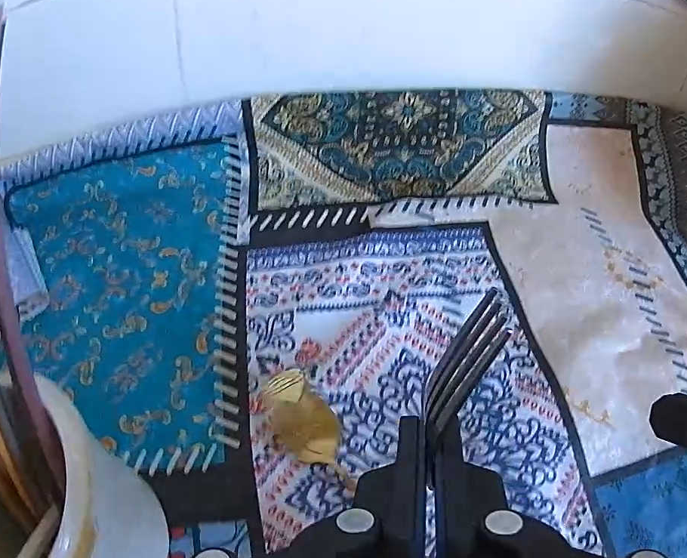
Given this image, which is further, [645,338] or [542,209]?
[542,209]

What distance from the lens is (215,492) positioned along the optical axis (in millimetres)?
205

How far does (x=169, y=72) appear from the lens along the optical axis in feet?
0.997

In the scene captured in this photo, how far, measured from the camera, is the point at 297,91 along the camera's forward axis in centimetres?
33.2

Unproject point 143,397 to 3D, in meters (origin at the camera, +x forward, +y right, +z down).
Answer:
(0.237, -0.114, 0.063)

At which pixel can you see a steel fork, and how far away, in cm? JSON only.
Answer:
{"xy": [466, 356], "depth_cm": 12.1}

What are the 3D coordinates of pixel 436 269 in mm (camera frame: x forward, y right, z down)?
(297, 60, -7)

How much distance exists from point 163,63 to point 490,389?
312mm

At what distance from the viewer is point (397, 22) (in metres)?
0.295

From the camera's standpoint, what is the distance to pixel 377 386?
0.244m

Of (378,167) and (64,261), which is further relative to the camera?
(378,167)

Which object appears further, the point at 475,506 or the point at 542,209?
the point at 542,209

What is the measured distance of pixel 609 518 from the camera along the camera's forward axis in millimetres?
189

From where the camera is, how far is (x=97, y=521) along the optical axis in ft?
0.393

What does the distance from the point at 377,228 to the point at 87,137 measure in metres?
0.243

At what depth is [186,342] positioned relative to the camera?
260 mm

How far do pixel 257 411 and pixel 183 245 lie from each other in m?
0.136

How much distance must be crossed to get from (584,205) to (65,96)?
43.3cm

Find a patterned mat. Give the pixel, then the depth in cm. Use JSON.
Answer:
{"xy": [620, 296], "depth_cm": 28.4}

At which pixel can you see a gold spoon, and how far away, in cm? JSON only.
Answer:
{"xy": [302, 412], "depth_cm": 22.2}

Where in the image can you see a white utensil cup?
(47, 507)
